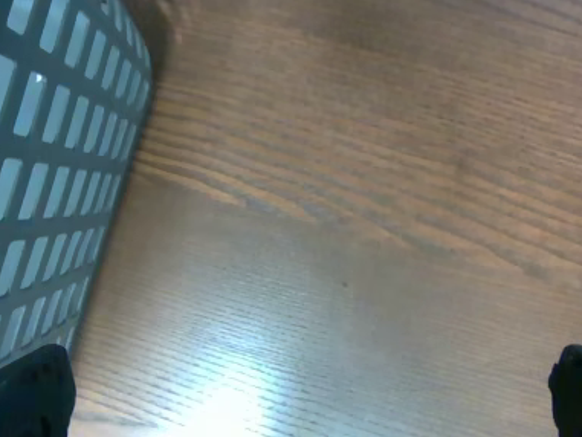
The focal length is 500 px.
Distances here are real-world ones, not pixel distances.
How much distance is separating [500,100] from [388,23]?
0.107 metres

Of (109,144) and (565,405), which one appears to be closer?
(565,405)

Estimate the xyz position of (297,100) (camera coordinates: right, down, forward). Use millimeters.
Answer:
(5, -94, 390)

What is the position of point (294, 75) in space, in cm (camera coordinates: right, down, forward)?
(0.3, -11.3, 39.0)

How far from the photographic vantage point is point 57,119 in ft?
0.785

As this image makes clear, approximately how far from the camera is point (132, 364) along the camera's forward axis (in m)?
0.397

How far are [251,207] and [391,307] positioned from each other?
5.30 inches

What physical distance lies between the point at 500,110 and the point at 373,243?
0.144 metres

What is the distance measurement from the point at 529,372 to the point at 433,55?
25.7 centimetres

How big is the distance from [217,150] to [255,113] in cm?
4.2

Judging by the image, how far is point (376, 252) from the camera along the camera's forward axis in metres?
0.386

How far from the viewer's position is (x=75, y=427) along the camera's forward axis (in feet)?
1.313

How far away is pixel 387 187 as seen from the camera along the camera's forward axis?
386 mm

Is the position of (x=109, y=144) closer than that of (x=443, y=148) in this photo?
Yes

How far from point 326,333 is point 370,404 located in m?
0.064

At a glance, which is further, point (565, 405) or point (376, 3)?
point (376, 3)

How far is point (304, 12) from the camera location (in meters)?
0.390

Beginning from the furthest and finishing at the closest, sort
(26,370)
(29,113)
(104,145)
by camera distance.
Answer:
(104,145) → (29,113) → (26,370)

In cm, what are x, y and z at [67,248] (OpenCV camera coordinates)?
(-13.5, 1.8, 30.5)

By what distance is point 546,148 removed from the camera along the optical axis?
0.379 m

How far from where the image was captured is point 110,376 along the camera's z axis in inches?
15.69

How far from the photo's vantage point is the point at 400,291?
38.5 centimetres

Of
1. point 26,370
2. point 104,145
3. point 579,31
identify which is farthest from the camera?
point 579,31
